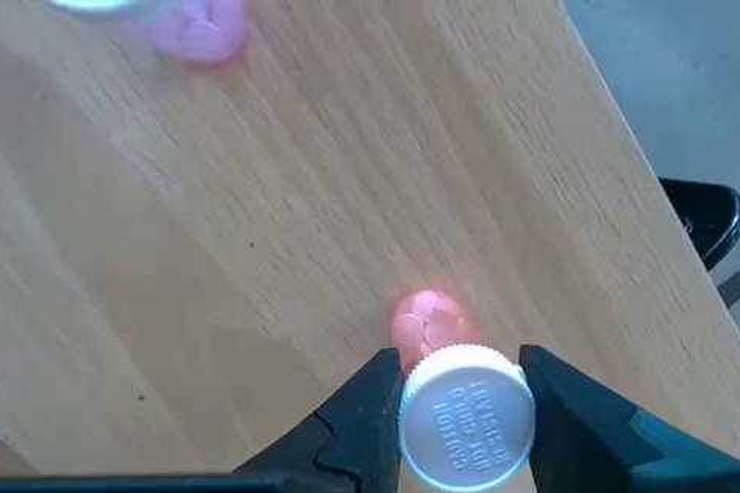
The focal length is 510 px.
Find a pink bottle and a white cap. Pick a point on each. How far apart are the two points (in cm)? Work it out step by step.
Pink bottle: pixel (431, 322), depth ≈ 14.5 cm
White cap: pixel (466, 406), depth ≈ 8.8 cm
Difference in the image plane ≈ 1.1 cm
Depth difference = 14.5 − 8.8 = 5.7 cm
Distance = √(difference in the image plane² + depth difference²) = √(1.1² + 5.7²) = 5.8 cm
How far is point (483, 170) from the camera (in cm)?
14.2
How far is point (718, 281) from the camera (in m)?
1.303
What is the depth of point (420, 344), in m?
0.145
